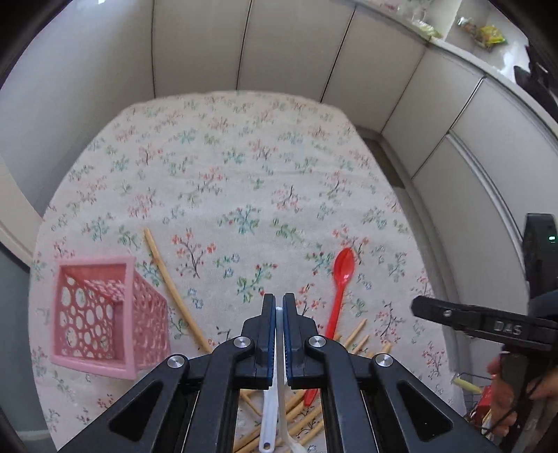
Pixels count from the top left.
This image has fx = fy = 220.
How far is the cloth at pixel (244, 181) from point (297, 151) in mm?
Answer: 127 millimetres
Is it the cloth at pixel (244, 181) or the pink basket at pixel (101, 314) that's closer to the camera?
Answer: The pink basket
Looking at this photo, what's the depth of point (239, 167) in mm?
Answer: 317 millimetres
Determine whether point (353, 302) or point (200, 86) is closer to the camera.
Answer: Point (353, 302)
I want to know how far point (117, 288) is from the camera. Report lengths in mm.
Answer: 145 millimetres
